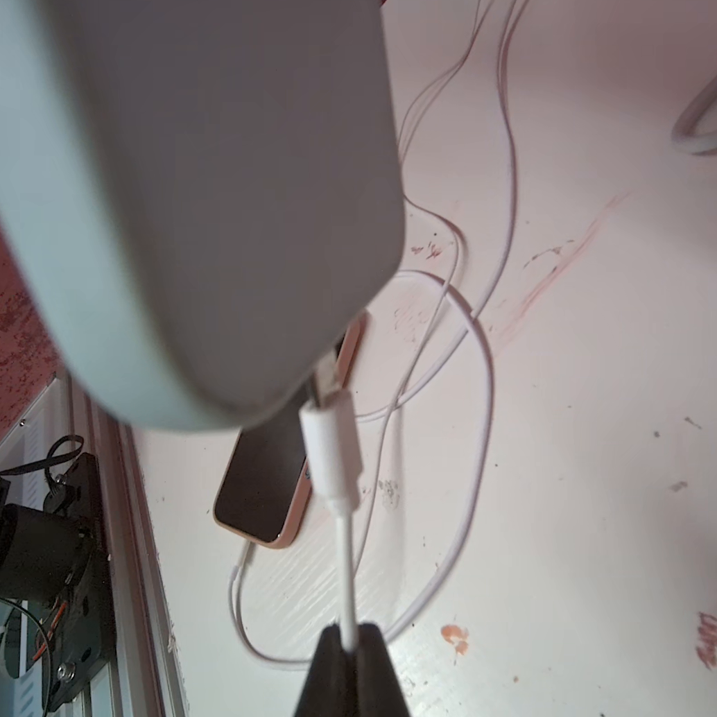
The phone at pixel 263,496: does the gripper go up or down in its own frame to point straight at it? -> Shift down.
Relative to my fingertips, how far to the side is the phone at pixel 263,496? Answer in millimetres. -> Something like 52 millimetres to the left.
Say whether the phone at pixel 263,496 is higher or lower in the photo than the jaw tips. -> In the photo, the phone at pixel 263,496 appears higher than the jaw tips.
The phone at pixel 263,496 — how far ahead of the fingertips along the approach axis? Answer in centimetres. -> That'd be 16.7 centimetres.
